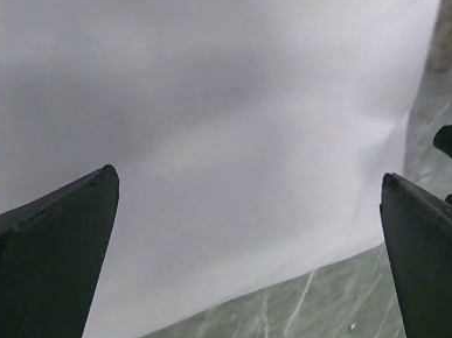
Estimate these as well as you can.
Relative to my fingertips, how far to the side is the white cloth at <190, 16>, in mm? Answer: left 31
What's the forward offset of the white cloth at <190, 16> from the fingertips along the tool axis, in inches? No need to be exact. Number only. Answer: 4
